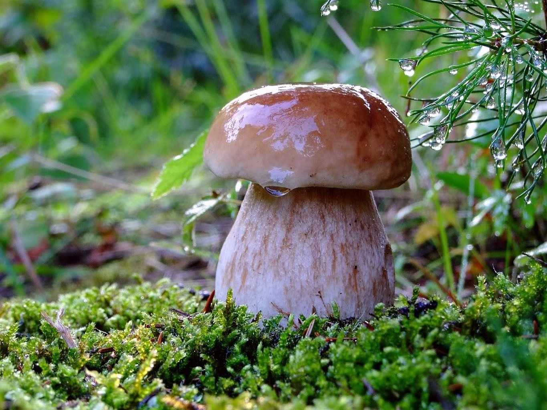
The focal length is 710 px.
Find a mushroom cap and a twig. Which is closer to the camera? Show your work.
Mushroom cap: pixel (310, 137), depth ≈ 27.3 cm
Twig: pixel (87, 174), depth ≈ 54.2 cm
Depths: 27.3 < 54.2
Closer: mushroom cap
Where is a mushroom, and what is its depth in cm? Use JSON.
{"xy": [308, 198], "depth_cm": 30.4}
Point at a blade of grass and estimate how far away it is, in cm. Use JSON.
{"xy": [443, 238], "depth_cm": 37.2}
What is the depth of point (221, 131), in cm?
29.0
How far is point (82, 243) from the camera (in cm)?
56.1
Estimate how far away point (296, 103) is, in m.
0.279
